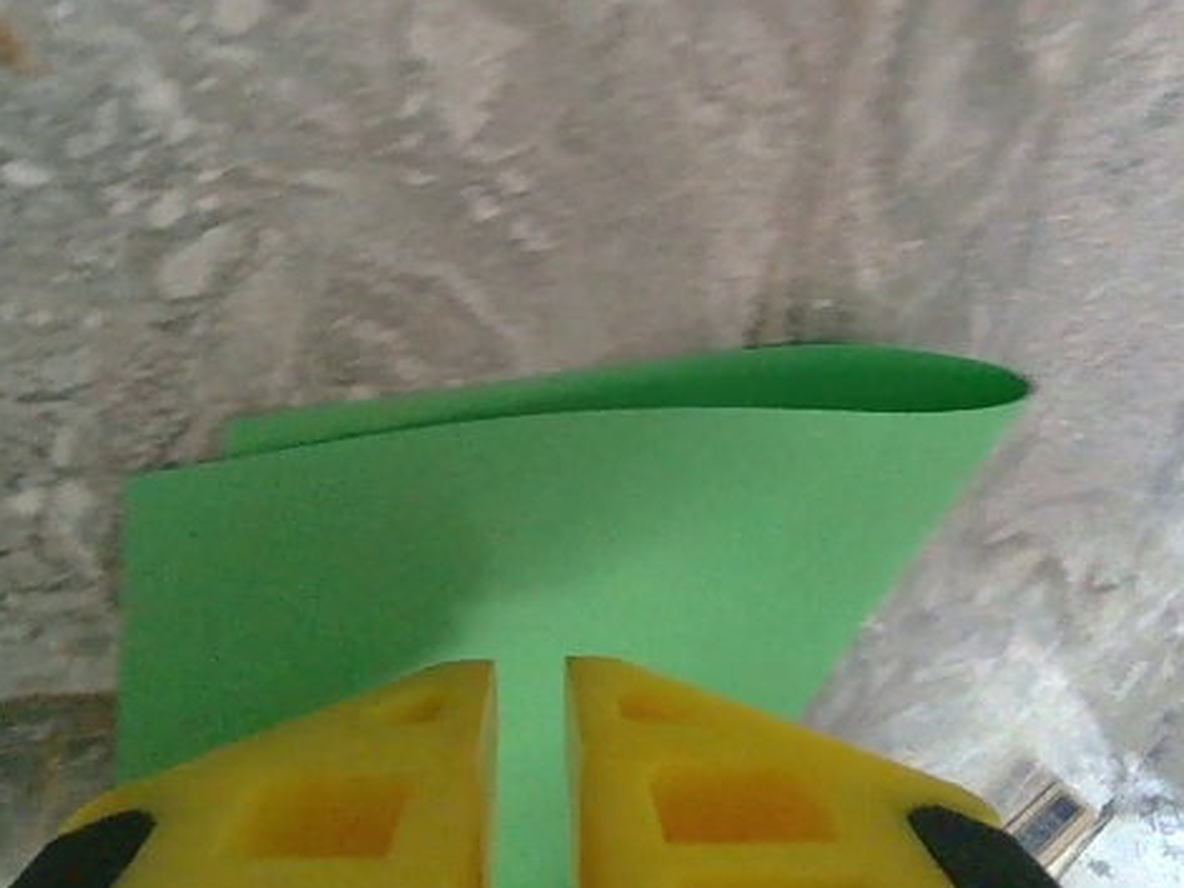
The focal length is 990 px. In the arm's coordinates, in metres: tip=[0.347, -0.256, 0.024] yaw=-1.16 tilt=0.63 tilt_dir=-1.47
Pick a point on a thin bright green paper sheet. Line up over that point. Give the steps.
Thin bright green paper sheet: pixel (697, 516)
Where the gripper would land: (474, 646)
Error right in the picture ≈ 0.027 m
Error up in the picture ≈ 0.005 m
Picture right, in the arm's axes = (cos(yaw), sin(yaw)) = (cos(-1.16), sin(-1.16)) = (0.399, -0.917)
Picture up, in the arm's axes = (-sin(yaw), cos(yaw)) = (0.917, 0.399)
Move = error right × picture right + error up × picture up = 0.027 × (0.399, -0.917) + 0.005 × (0.917, 0.399) = (0.015, -0.023) m
Goal = tip + move = (0.347, -0.256) + (0.015, -0.023) = (0.362, -0.279) m
Length of the move = √(0.015² + (-0.023)²) = 0.027 m
Already lined up (within 0.02 m)? 0.027 ≥ 0.02, so no
